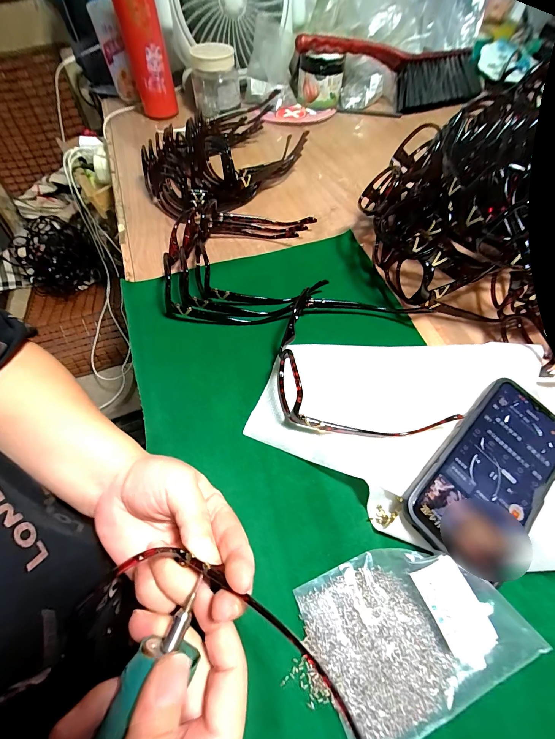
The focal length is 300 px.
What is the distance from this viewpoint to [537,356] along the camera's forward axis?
0.277 metres

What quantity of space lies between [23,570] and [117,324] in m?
0.762

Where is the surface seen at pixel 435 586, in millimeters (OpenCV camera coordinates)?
(106, 145, 198)

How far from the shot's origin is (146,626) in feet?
0.530

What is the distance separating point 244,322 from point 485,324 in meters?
0.269

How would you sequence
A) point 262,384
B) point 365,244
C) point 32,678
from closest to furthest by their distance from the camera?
point 32,678
point 262,384
point 365,244

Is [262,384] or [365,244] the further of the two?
[365,244]

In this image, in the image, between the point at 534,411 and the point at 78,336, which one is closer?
the point at 534,411

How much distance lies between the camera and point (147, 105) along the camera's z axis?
1.917 ft

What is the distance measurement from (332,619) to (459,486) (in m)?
0.133

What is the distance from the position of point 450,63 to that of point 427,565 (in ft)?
2.834

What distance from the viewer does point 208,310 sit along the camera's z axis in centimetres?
32.5

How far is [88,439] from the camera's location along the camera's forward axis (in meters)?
0.228

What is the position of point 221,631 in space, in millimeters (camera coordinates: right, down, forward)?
(-29, 139, 156)

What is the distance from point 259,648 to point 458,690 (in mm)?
127

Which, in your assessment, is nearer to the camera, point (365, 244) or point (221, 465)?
point (221, 465)

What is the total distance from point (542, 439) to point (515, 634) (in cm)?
14.9

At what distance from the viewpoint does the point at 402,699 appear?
0.598 feet

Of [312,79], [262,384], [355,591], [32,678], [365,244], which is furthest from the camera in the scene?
[312,79]

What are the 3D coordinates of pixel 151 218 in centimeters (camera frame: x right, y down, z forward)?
(-18.6, -22.3, 43.6)

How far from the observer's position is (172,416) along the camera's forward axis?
274 millimetres

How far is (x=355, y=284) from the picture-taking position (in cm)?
36.3

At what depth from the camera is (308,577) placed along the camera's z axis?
0.711ft
